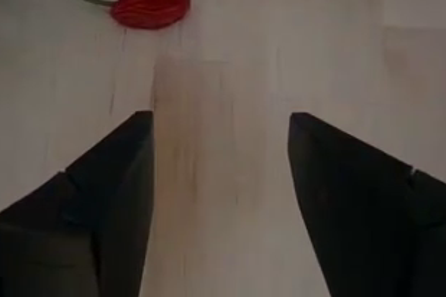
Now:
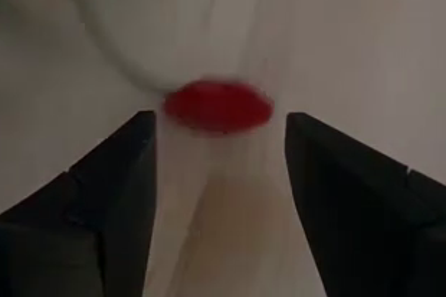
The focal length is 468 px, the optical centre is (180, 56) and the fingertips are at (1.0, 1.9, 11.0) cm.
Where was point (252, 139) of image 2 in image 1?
[183, 27]
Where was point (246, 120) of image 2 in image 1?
[175, 14]
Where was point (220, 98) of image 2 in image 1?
[153, 1]
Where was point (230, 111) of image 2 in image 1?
[162, 10]
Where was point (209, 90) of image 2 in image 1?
out of view
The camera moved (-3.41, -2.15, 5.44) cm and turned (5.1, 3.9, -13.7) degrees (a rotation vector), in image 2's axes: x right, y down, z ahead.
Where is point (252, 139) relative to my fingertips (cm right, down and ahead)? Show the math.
Match in image 1: (183, 27)
Lens distortion: small
Corrected for the turn = (183, 27) rotated by (-5.1, -3.9, 13.7) degrees = (153, 66)
Disparity in x = 153 - 252 = -99 px
Pixels from centre = 153 - 180 = -27 px
Depth = (focal length * move right - pixels from centre * move ahead) / disparity = (468 * (-3.41) - (-27) * 5.44) / (-99) = (-1595.88 - (-146.88)) / (-99) = -1449 / (-99) = 14.6 cm
Right of the camera = (x - centre x) * depth / focal length = (252 - 180) * 14.6 / 468 = 2.2 cm
Down from the camera = (y - centre y) * depth / focal length = (139 - 56) * 14.6 / 468 = 2.6 cm
Offset = (right, down, depth) - fingertips = (2.2, 2.6, 14.6) - (1.0, 1.9, 11.0) = (1.2, 0.7, 3.6) cm
Between the fingers? no
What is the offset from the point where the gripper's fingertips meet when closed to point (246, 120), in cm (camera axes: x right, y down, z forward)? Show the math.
Match in image 1: (175, 14)
Lens distortion: small
Corrected for the turn = (175, 14) rotated by (-5.1, -3.9, 13.7) degrees = (149, 52)
Disparity in x = 149 - 246 = -97 px
Pixels from centre = 149 - 180 = -31 px
Depth = (focal length * move right - pixels from centre * move ahead) / disparity = (468 * (-3.41) - (-31) * 5.44) / (-97) = (-1595.88 - (-168.64)) / (-97) = -1427.24 / (-97) = 14.7 cm
Right of the camera = (x - centre x) * depth / focal length = (246 - 180) * 14.7 / 468 = 2.1 cm
Down from the camera = (y - centre y) * depth / focal length = (120 - 56) * 14.7 / 468 = 2.0 cm
Offset = (right, down, depth) - fingertips = (2.1, 2.0, 14.7) - (1.0, 1.9, 11.0) = (1.1, 0.1, 3.7) cm
Between the fingers? no
